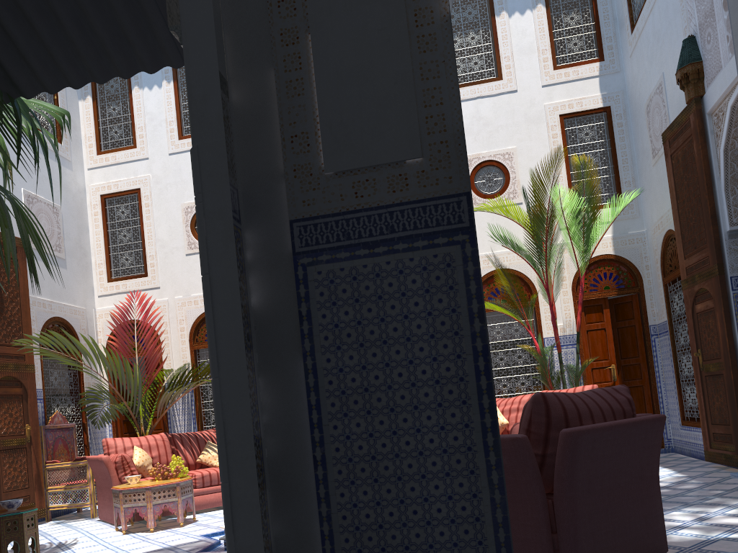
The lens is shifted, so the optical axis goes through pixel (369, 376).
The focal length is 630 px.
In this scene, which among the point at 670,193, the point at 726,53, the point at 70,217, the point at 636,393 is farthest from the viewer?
the point at 70,217

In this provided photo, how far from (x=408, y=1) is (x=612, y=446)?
153 cm

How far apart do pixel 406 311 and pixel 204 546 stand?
2.55 m

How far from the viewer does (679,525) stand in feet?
9.55

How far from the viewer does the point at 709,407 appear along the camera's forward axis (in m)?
4.52

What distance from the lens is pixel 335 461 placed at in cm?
162

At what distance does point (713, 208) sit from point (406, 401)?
3.57 meters

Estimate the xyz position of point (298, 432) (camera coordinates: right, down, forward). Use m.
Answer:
(-0.18, 0.15, 1.65)

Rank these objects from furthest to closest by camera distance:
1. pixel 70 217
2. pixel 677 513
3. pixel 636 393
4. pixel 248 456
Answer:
pixel 70 217 → pixel 636 393 → pixel 677 513 → pixel 248 456

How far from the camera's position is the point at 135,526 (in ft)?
15.4

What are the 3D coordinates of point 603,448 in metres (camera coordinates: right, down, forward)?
(0.81, 0.25, 2.17)

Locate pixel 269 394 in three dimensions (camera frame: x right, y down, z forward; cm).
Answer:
(-26, 5, 167)

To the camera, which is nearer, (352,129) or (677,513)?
(352,129)

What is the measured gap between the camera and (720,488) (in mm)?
3737

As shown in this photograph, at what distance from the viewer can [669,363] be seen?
562 centimetres

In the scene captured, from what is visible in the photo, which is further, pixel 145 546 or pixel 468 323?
pixel 145 546

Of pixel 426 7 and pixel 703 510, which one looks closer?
pixel 426 7

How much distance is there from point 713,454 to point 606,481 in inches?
111

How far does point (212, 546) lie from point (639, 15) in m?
5.45

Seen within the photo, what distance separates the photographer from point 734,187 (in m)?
4.11

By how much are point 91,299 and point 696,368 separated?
19.2ft

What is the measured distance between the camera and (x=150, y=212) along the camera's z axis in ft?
22.2

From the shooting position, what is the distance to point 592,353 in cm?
598
